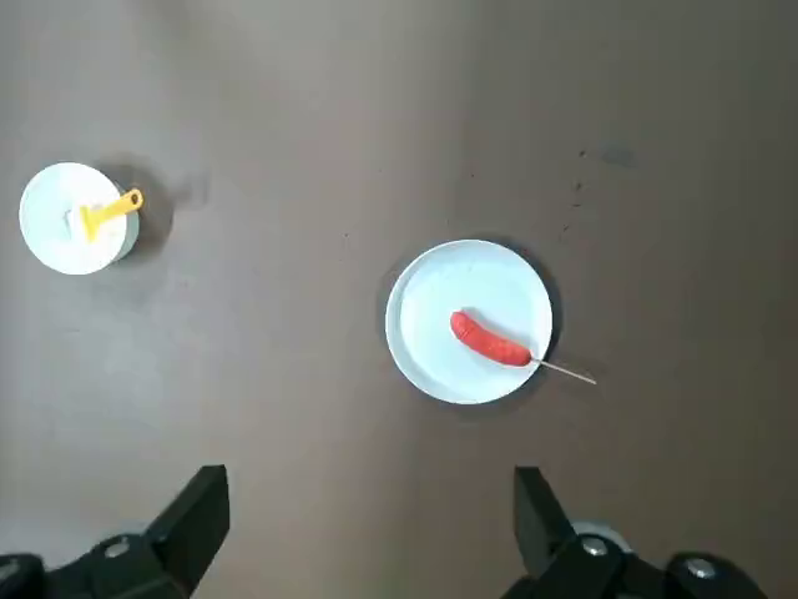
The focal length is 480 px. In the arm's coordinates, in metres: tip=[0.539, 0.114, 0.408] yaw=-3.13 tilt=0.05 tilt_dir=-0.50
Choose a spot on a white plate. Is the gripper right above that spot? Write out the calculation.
White plate: pixel (475, 275)
Where the gripper would land: (410, 318)
Gap right in the image ≈ 0.074 m
Gap up in the image ≈ 0.048 m
Image right, in the arm's axes = (cos(yaw), sin(yaw)) = (cos(-3.13), sin(-3.13)) = (-1.000, -0.012)
Image up, in the arm's axes = (-sin(yaw), cos(yaw)) = (0.012, -1.000)
Move = gap right × image right + gap up × image up = 0.074 × (-1.000, -0.012) + 0.048 × (0.012, -1.000) = (-0.073, -0.049) m
Target = tip + move = (0.539, 0.114) + (-0.073, -0.049) = (0.466, 0.065) m
Length of the move = √((-0.073)² + (-0.049)²) = 0.088 m
Lined up (within 0.02 m)? 0.088 ≥ 0.02, so no
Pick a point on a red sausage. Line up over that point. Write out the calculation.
Red sausage: pixel (489, 343)
Where the gripper would land: (410, 318)
Gap right in the image ≈ 0.087 m
Gap up in the image ≈ -0.026 m
Image right, in the arm's axes = (cos(yaw), sin(yaw)) = (cos(-3.13), sin(-3.13)) = (-1.000, -0.012)
Image up, in the arm's axes = (-sin(yaw), cos(yaw)) = (0.012, -1.000)
Move = gap right × image right + gap up × image up = 0.087 × (-1.000, -0.012) + (-0.026) × (0.012, -1.000) = (-0.087, 0.025) m
Target = tip + move = (0.539, 0.114) + (-0.087, 0.025) = (0.452, 0.139) m
Length of the move = √((-0.087)² + 0.025²) = 0.091 m
Lined up already (within 0.02 m)? 0.091 ≥ 0.02, so no
